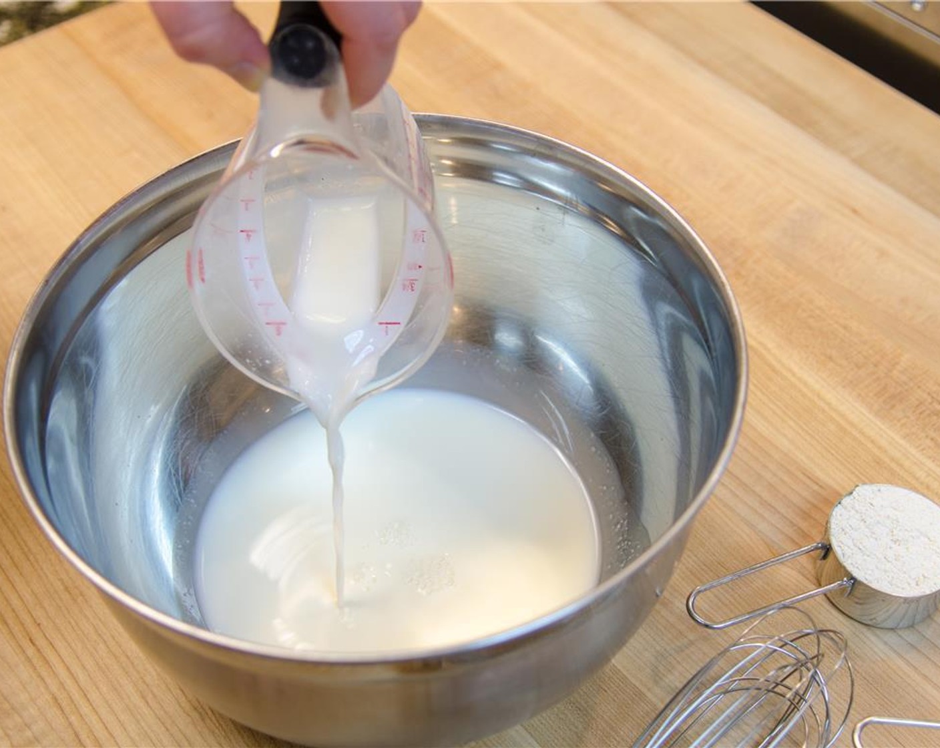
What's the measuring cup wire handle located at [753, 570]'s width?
0.8 inches
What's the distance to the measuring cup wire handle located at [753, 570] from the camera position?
27.7 inches
